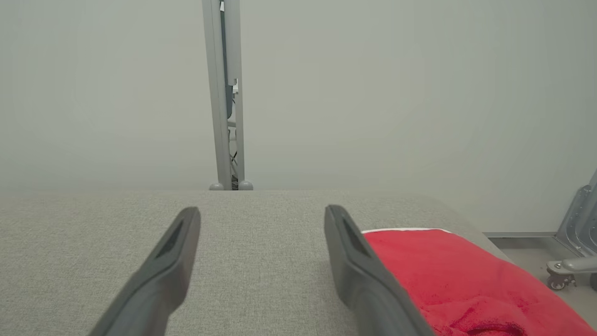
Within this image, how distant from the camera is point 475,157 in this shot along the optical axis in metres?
0.89

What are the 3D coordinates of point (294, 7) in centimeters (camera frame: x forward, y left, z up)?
(68.8, 1.4, 34.4)

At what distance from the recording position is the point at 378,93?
78.6 centimetres

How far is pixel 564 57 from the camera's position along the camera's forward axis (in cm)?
80.3

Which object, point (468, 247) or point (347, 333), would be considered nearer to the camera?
point (347, 333)

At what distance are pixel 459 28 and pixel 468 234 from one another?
50.6cm

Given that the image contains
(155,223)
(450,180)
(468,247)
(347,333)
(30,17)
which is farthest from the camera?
(450,180)

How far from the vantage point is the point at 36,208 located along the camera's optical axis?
415 millimetres

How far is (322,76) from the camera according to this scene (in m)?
0.75

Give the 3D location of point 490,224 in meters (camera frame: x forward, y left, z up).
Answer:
(0.992, -0.572, -0.172)

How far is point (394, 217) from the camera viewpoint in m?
0.47

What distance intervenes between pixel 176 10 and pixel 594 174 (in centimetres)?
119.0

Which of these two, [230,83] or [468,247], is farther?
[230,83]

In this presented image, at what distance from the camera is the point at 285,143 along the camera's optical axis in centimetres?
81.1

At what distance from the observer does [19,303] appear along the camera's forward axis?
0.25m

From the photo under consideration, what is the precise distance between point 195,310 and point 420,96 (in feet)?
2.38

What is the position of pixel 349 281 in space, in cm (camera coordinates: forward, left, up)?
(8.4, -1.3, -3.1)

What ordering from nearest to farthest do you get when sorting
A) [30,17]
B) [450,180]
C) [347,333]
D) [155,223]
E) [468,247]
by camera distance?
[347,333]
[468,247]
[155,223]
[30,17]
[450,180]

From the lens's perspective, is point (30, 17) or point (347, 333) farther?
point (30, 17)

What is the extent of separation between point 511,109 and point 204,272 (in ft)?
2.82

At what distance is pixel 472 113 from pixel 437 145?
0.353 feet

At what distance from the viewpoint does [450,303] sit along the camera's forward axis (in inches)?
8.98

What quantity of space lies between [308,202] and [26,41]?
0.72 m
